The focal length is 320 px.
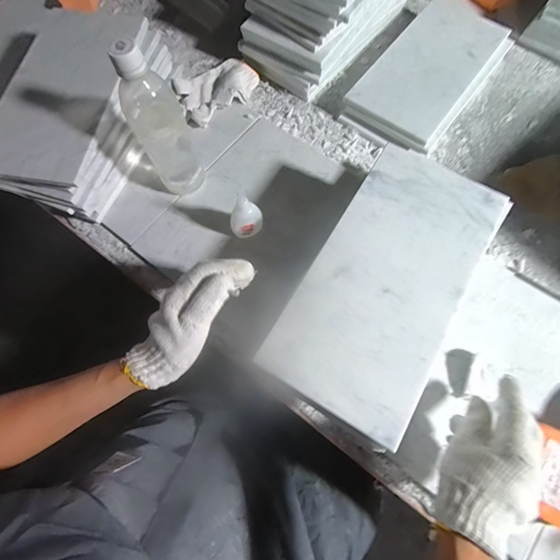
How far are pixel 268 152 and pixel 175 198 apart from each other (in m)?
0.165

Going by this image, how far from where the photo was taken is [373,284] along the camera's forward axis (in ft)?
1.088

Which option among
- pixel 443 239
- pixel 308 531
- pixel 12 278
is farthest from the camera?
pixel 12 278

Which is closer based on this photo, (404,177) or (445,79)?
(404,177)

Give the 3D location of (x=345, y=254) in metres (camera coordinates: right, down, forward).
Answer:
(0.070, -0.027, 0.341)

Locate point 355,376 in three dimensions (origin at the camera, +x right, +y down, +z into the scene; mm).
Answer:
(71, 91, 305)

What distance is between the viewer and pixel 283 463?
461 millimetres

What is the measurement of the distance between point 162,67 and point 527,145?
0.616m

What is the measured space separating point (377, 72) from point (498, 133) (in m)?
0.231

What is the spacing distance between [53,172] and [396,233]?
1.398 feet

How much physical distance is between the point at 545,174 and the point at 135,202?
639 mm

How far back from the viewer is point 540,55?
60.3cm

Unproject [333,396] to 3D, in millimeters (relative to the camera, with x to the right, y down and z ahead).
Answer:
(50, 108, 298)

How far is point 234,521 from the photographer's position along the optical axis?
37.7 cm

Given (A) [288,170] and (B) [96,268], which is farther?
(B) [96,268]

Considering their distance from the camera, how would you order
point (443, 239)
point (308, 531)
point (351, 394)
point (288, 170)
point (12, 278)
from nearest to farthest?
point (351, 394)
point (443, 239)
point (308, 531)
point (288, 170)
point (12, 278)

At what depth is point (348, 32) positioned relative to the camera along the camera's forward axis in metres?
0.519

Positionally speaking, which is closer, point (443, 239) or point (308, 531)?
point (443, 239)

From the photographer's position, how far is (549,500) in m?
0.335

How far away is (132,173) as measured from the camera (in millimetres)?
510

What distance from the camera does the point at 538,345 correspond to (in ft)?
1.367

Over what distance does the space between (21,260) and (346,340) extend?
154.5 centimetres

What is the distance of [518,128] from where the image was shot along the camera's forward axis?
546mm
